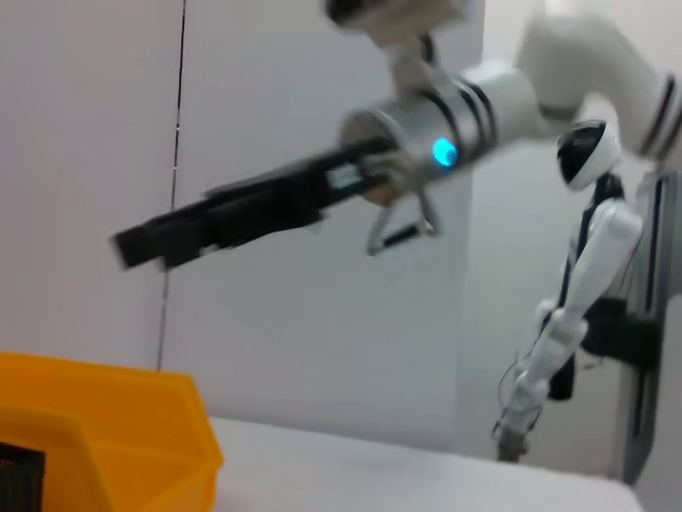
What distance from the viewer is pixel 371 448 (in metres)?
0.775

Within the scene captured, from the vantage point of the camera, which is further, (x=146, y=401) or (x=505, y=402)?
(x=505, y=402)

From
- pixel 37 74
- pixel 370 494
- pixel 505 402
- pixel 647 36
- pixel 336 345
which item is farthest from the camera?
pixel 647 36

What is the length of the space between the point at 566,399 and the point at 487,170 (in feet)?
3.313

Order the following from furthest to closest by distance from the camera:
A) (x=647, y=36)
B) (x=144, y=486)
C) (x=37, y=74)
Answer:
1. (x=647, y=36)
2. (x=37, y=74)
3. (x=144, y=486)

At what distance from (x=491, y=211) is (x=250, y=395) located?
6.362 ft

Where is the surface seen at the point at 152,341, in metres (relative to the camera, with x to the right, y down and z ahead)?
(-0.245, 0.113, 0.884)

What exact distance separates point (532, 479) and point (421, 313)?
227mm

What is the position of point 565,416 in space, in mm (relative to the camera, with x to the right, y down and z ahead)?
(911, 622, 2581)

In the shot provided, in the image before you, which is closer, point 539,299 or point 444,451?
point 444,451

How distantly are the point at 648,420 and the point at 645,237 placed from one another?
55.2cm

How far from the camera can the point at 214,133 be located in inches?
34.70

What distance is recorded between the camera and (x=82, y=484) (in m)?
0.382

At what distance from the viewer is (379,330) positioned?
827mm

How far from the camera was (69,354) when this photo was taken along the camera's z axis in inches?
31.79

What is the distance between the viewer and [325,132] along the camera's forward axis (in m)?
0.847

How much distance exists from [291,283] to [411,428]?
24.0 centimetres

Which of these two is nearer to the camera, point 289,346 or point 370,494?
point 370,494

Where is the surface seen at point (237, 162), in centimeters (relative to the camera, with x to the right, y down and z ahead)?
(-13.0, -13.0, 87.4)

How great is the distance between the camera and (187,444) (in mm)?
503

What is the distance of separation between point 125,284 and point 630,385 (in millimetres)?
1850

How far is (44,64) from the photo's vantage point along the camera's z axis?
2.438 ft

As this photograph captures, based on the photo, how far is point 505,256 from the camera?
2.619 meters
